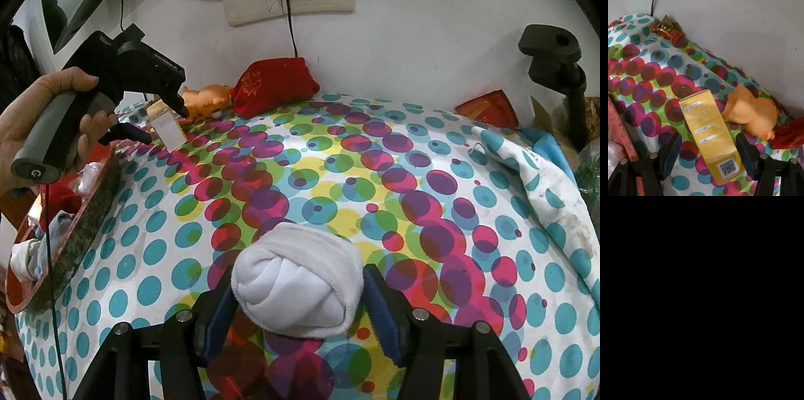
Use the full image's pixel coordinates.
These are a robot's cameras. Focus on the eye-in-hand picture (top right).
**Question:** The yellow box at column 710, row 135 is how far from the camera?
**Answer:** 8.7 centimeters

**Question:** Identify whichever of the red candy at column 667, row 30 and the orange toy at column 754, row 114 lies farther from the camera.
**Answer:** the red candy

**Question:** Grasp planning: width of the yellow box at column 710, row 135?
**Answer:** 2.9 centimeters

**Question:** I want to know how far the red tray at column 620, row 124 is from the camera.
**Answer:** 8.2 centimeters

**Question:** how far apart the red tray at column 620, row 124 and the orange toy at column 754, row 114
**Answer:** 14.2 centimeters

